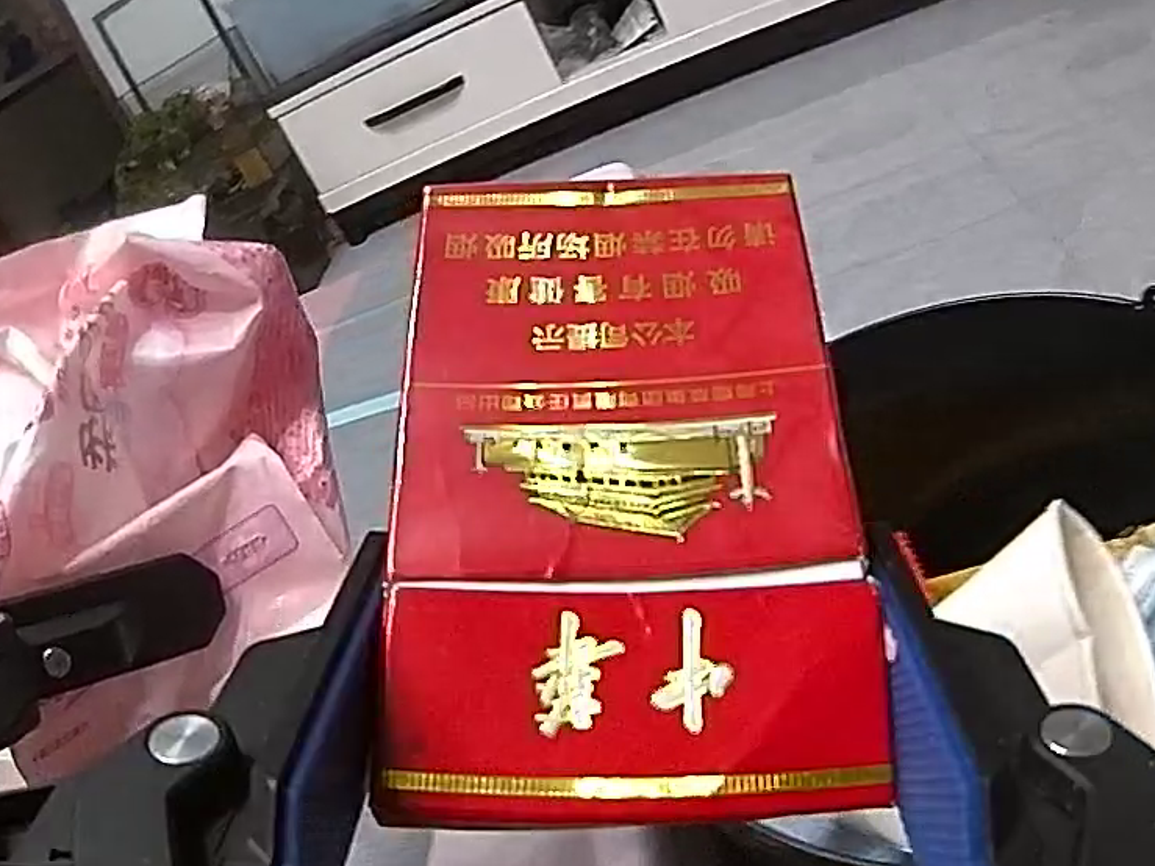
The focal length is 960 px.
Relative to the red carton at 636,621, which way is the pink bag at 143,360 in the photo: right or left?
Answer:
left
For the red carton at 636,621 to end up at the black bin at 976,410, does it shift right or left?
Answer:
right
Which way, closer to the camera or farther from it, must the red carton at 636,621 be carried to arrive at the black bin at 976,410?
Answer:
farther
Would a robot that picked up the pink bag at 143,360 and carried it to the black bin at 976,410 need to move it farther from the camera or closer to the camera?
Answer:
farther
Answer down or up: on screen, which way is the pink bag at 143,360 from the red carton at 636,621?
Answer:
up
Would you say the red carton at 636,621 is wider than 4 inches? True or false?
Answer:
False.
